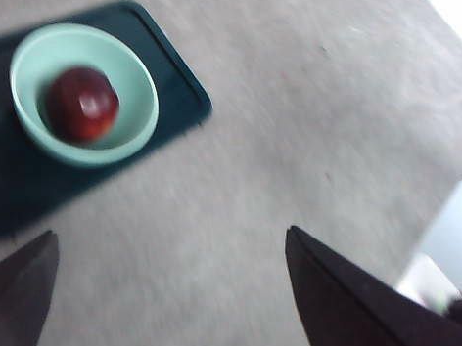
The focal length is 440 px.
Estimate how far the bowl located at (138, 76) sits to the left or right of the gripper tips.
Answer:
About 33 mm left.
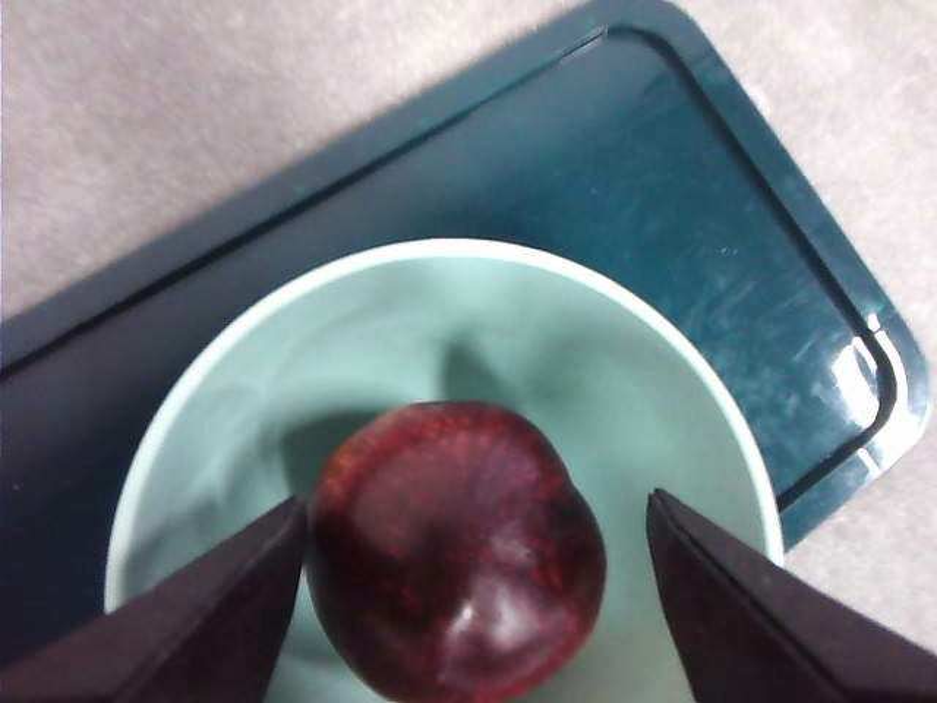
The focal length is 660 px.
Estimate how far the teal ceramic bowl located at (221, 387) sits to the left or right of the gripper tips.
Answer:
About 49 mm left.
